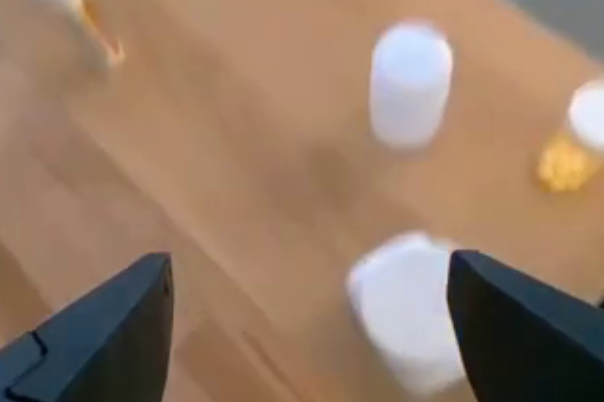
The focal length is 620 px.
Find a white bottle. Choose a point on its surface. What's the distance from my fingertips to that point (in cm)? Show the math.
Where the fingertips would meet: at (322, 277), depth ≈ 10.9 cm
White bottle: at (412, 54), depth ≈ 24.5 cm
Forward = object depth - fingertip depth = 24.5 - 10.9 = 13.6 cm
Right of the fingertips ≈ 4.9 cm
Down from the fingertips ≈ -6.5 cm
Distance = √(forward² + right² + down²) = √(13.6² + 4.9² + (-6.5)²) = 15.8 cm
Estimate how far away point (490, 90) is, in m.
0.31
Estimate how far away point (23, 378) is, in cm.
6.3
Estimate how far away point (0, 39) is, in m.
0.36
